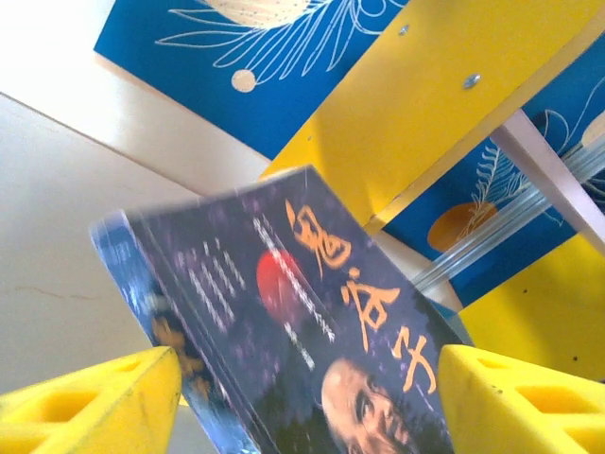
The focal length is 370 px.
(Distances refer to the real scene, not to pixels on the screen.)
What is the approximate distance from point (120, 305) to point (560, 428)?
1.471 ft

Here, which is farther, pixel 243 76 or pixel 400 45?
pixel 243 76

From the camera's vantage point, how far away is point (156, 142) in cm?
60.7

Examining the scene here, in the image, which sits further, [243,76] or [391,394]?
[243,76]

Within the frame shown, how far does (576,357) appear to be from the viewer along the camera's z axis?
54.9 centimetres

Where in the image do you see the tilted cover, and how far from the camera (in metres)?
(312, 322), 0.168 metres

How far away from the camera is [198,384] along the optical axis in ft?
0.403

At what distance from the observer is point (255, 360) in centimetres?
13.6

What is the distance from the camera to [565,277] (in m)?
0.599

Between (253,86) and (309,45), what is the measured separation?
103 millimetres

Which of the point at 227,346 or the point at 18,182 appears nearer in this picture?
the point at 227,346

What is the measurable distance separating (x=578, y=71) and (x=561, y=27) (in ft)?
1.811

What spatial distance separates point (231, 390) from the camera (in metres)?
0.123

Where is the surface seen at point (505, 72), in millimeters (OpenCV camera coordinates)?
(121, -92, 220)

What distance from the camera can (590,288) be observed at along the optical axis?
56.7cm

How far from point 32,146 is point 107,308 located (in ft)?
0.851

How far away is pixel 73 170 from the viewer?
0.512 metres

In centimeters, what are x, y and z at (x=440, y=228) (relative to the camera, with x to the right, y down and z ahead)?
(30.6, 0.4, 82.8)
